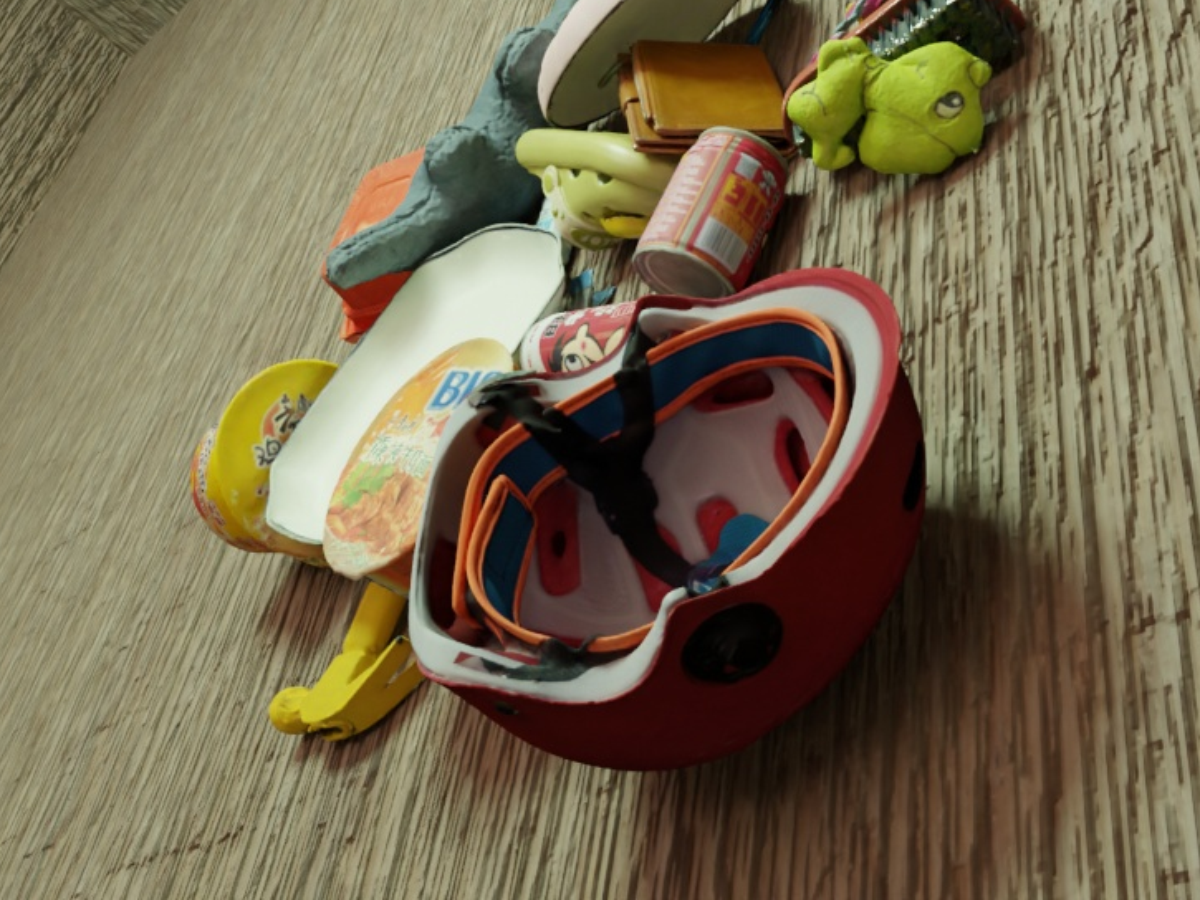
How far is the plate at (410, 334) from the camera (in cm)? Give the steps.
Edge pixels: (548, 231), (265, 518)
Actual span across the view ≈ 26.6 cm
Span in the image = √((548 − 265)² + (518 − 231)²) = 403 px
Focal length ≈ 1520 px
Depth = focal length × actual span ÷ span in the image = 1520 × 26.6 ÷ 403 = 100.3 cm
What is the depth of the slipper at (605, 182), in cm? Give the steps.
Edge pixels: (515, 156), (676, 157)
Actual span across the view ≈ 10.9 cm
Span in the image = √((676 − 515)² + (157 − 156)²) = 161 px
Depth = focal length × actual span ÷ span in the image = 1520 × 10.9 ÷ 161 = 102.9 cm
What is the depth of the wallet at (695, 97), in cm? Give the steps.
Edge pixels: (617, 96), (785, 96)
Actual span across the view ≈ 10.8 cm
Span in the image = 785 − 617 = 168 px
Depth = focal length × actual span ÷ span in the image = 1520 × 10.8 ÷ 168 = 97.7 cm
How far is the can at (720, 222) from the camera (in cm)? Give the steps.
Edge pixels: (750, 133), (676, 295)
Actual span across the view ≈ 10.5 cm
Span in the image = √((750 − 676)² + (295 − 133)²) = 178 px
Depth = focal length × actual span ÷ span in the image = 1520 × 10.5 ÷ 178 = 89.7 cm
